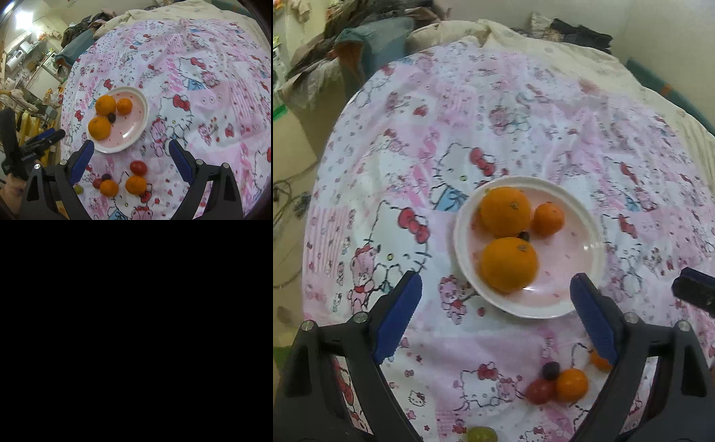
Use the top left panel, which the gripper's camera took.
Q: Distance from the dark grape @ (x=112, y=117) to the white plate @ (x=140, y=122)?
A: The distance is about 8.5 cm.
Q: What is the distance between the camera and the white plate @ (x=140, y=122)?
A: 25.1 cm, roughly.
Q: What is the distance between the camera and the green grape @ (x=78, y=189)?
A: I'd say 20.3 cm.
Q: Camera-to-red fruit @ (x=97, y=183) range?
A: Its depth is about 20.0 cm.
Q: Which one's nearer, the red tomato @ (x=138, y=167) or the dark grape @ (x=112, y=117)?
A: The red tomato is closer to the camera.
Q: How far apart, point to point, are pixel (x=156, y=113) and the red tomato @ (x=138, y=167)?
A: I get 12.8 cm.
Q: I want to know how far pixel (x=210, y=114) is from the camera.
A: I'd estimate 18.2 cm.
